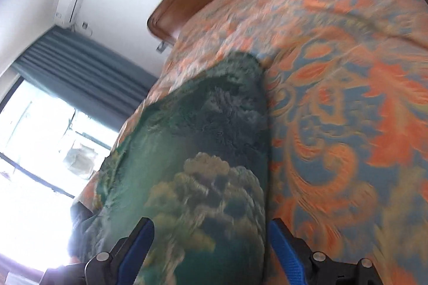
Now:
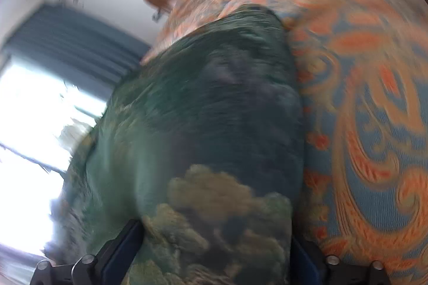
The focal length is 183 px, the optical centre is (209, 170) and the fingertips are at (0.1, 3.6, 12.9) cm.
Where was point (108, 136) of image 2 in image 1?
[140, 144]
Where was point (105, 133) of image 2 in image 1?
[137, 144]
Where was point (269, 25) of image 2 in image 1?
[248, 69]
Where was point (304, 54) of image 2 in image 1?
[274, 87]
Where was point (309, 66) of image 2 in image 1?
[276, 96]
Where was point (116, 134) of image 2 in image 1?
[148, 142]
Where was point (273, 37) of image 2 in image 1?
[249, 78]
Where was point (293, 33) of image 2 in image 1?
[268, 71]
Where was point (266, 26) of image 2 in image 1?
[245, 70]
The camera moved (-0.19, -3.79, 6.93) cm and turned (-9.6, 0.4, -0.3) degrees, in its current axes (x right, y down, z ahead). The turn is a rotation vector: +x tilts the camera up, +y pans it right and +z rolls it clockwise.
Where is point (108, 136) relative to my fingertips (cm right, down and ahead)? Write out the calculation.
Same point in image 1: (140, 144)
Lens distortion: too large to triangulate
Depth by eye ≈ 11.8 cm
Right of the camera ≈ -7.4 cm
Down from the camera ≈ -2.5 cm
From the fingertips = (right, down, depth) − fingertips = (-7.4, -2.5, 11.8) − (0.1, 3.6, 12.9) = (-7.5, -6.1, -1.1) cm
Between the fingers? no
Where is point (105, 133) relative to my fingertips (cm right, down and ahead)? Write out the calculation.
Same point in image 1: (137, 144)
Lens distortion: too large to triangulate
Depth by eye ≈ 12.5 cm
Right of the camera ≈ -8.2 cm
Down from the camera ≈ -2.9 cm
From the fingertips = (right, down, depth) − fingertips = (-8.2, -2.9, 12.5) − (0.1, 3.6, 12.9) = (-8.3, -6.5, -0.4) cm
Between the fingers? no
